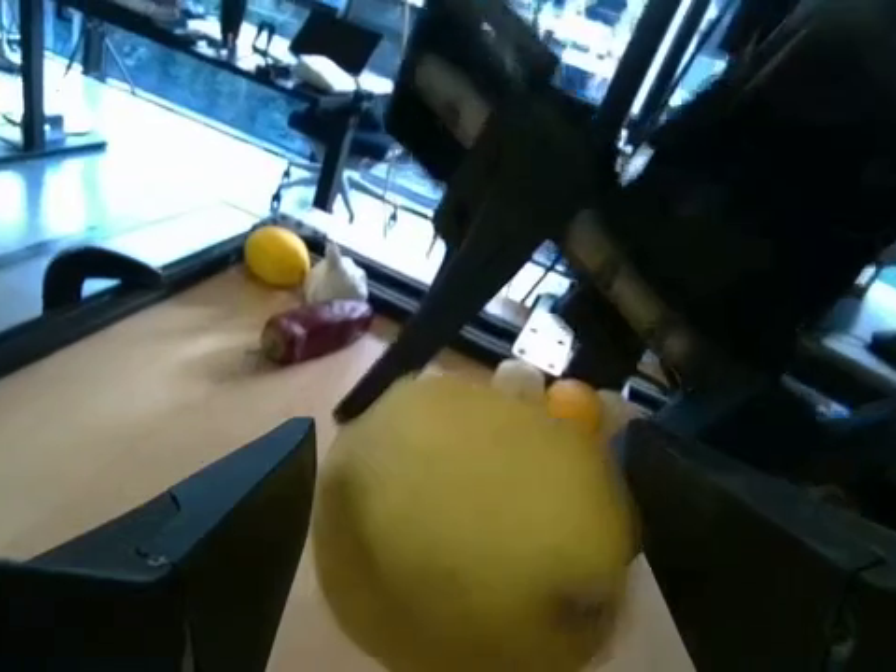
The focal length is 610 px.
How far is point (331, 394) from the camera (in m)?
0.468
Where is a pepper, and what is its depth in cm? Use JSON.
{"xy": [310, 329], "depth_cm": 47.9}
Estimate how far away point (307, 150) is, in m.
3.391
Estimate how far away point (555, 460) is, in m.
0.095
